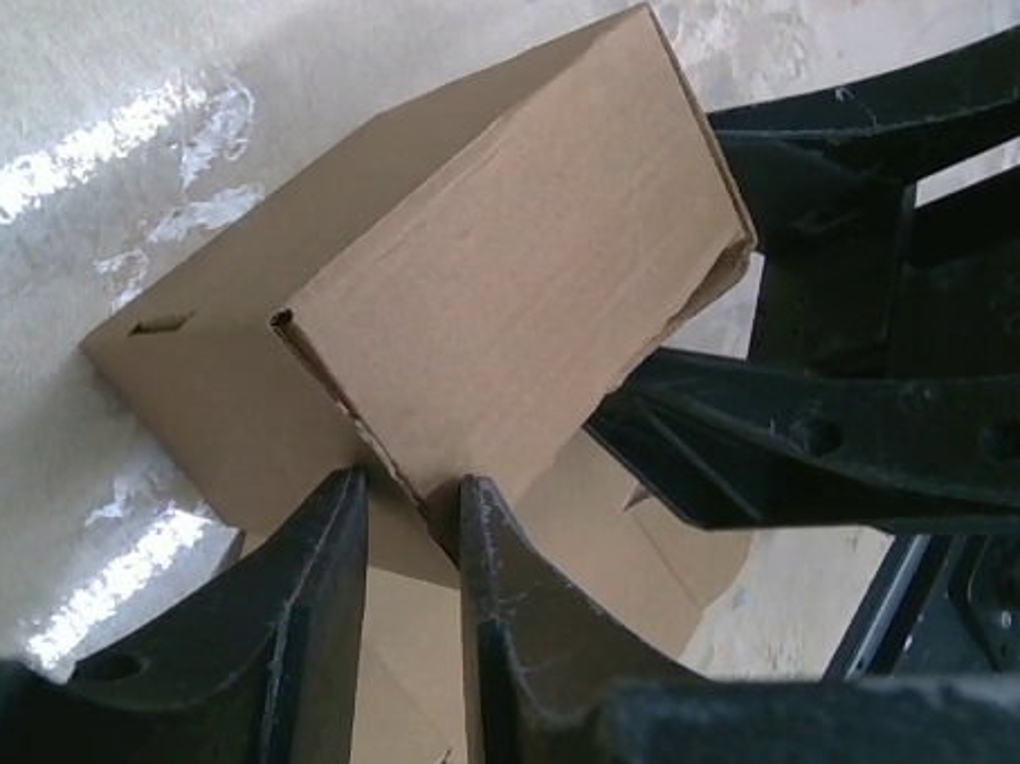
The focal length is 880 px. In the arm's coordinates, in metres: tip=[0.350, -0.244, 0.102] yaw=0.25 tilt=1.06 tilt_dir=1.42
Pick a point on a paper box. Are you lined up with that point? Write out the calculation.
Paper box: at (432, 304)
Going straight down, the gripper lands at: (410, 488)
Gap right in the picture ≈ -0.001 m
Gap up in the picture ≈ 0.030 m
Picture right, in the arm's axes = (cos(yaw), sin(yaw)) = (cos(0.25), sin(0.25)) = (0.969, 0.247)
Picture up, in the arm's axes = (-sin(yaw), cos(yaw)) = (-0.247, 0.969)
Move = gap right × picture right + gap up × picture up = -0.001 × (0.969, 0.247) + 0.030 × (-0.247, 0.969) = (-0.008, 0.029) m
New position = tip + move = (0.350, -0.244) + (-0.008, 0.029) = (0.342, -0.215) m
Length of the move = √((-0.008)² + 0.029²) = 0.030 m
Lined up (within 0.02 m)? 0.030 ≥ 0.02, so no
